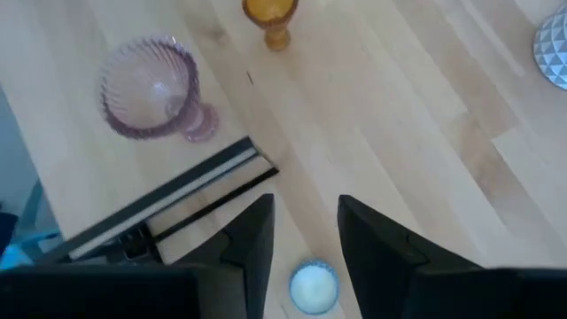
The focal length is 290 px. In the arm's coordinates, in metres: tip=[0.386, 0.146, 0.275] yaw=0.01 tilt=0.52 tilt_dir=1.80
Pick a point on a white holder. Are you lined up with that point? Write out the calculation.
White holder: pixel (314, 288)
Going straight down, the gripper lands at: (316, 203)
Gap right in the image ~ -0.002 m
Gap up in the image ~ -0.102 m
Image right, in the arm's axes = (cos(yaw), sin(yaw)) = (cos(0.01), sin(0.01)) = (1.000, 0.010)
Image up, in the arm's axes = (-sin(yaw), cos(yaw)) = (-0.010, 1.000)
Move = gap right * image right + gap up * image up = -0.002 * (1.000, 0.010) + (-0.102) * (-0.010, 1.000) = (-0.001, -0.102) m
Goal = tip + move = (0.386, 0.146) + (-0.001, -0.102) = (0.385, 0.044) m
Distance to move = sqrt((-0.001)**2 + (-0.102)**2) = 0.102 m
Lined up (within 0.02 m)? 0.102 >= 0.02, so no
